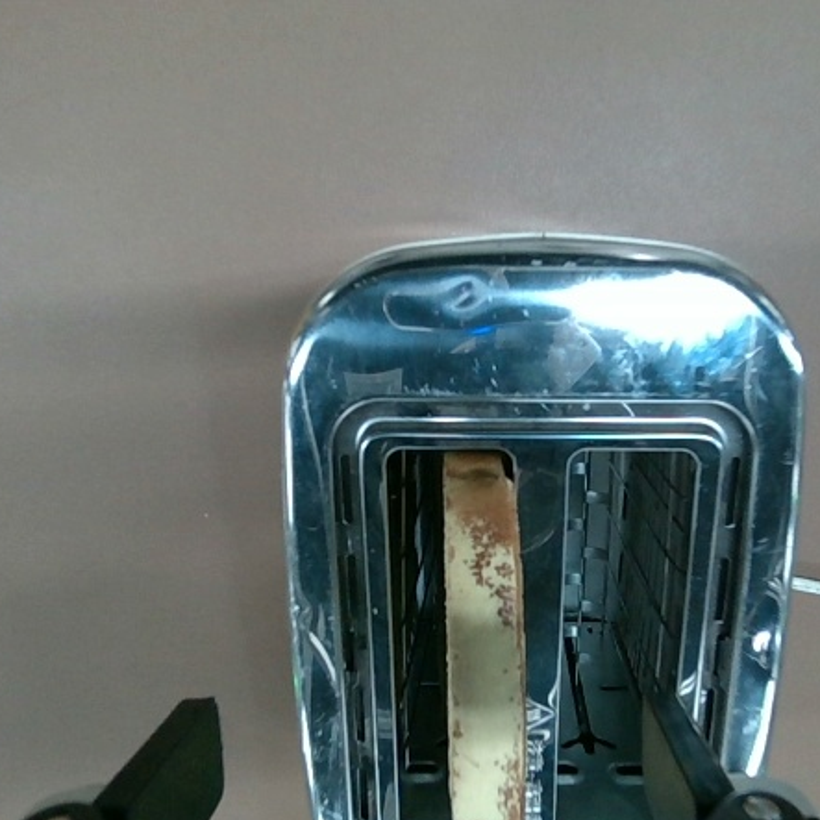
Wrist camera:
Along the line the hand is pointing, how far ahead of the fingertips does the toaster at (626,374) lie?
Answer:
About 3.9 cm, forward only.
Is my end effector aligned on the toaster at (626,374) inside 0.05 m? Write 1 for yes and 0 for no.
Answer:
0
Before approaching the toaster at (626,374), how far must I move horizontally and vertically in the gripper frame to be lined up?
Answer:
It's 5.1 cm right and 7.5 cm up.
